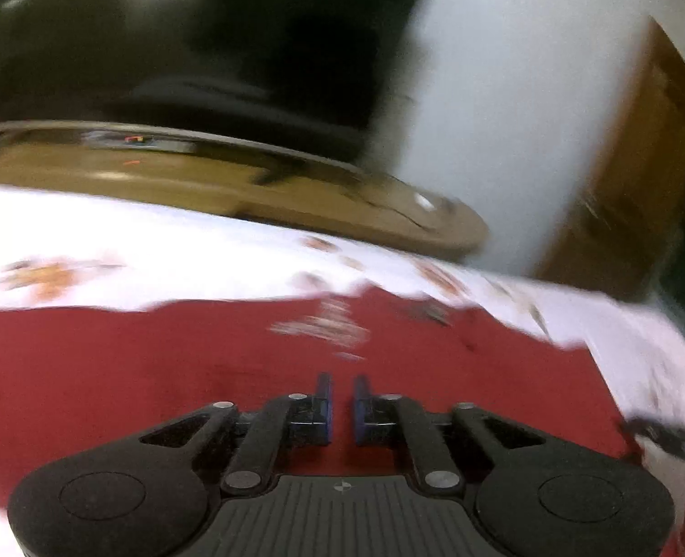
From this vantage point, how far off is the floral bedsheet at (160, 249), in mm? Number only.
250

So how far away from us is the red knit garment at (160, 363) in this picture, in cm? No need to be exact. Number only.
16

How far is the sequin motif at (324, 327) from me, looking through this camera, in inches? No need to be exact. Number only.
9

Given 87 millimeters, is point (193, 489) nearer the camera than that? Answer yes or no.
Yes.

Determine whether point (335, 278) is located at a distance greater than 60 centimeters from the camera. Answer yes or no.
No.

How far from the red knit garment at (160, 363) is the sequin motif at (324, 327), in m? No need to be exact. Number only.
0.11

